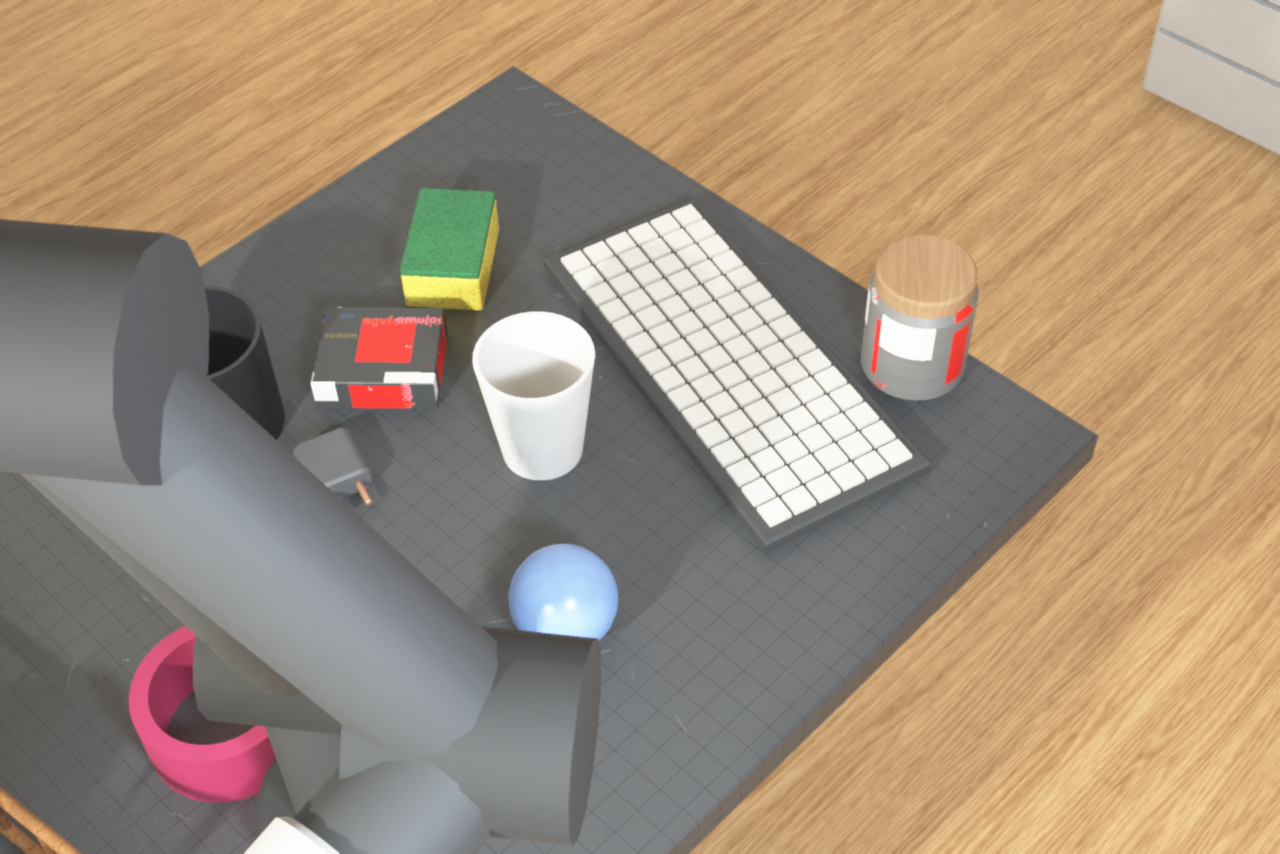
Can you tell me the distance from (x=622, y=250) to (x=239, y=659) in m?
0.58

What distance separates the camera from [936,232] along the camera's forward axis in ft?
7.47

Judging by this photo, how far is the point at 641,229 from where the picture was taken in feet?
4.25

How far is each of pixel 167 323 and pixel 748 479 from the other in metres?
0.65

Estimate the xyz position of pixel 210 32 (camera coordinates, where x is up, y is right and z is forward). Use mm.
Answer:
(580, -632, 2573)

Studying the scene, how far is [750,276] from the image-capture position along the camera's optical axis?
1.26m

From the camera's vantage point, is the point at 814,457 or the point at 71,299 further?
the point at 814,457

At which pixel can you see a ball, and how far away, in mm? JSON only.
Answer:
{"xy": [564, 593], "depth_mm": 1033}

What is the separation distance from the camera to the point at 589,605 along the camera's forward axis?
1038 millimetres

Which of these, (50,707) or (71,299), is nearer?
(71,299)

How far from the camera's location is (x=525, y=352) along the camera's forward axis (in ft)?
3.79

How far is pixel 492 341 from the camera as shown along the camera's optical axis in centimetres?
113.3

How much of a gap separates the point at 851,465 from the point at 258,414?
394 mm

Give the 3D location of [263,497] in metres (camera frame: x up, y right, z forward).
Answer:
(-0.023, -0.122, 0.565)

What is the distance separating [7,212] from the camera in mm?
2333

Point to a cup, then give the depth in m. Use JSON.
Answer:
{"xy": [536, 371], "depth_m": 1.169}

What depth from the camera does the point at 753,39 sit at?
253.9cm

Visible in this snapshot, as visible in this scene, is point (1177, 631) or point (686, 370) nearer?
point (686, 370)

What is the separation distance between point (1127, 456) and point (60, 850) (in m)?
1.42
